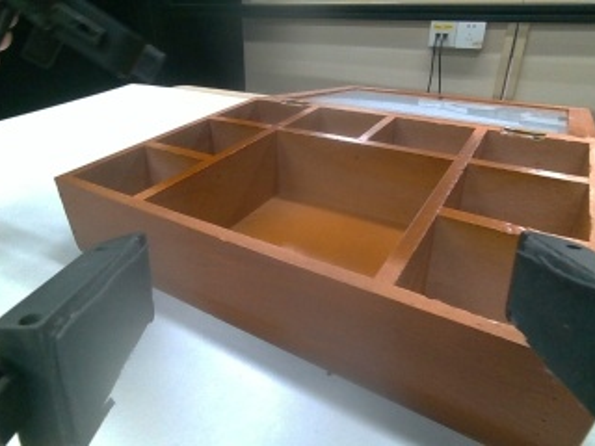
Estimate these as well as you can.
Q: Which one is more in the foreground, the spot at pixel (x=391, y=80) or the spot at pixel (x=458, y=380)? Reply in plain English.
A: It looks like the spot at pixel (x=458, y=380) is nearer.
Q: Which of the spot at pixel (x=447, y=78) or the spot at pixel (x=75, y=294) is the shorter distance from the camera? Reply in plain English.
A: The spot at pixel (x=75, y=294) is the nearer one.
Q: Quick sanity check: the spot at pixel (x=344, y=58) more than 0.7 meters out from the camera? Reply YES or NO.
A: YES
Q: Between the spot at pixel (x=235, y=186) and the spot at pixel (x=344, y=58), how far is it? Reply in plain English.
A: Around 1.444 meters, point to point.
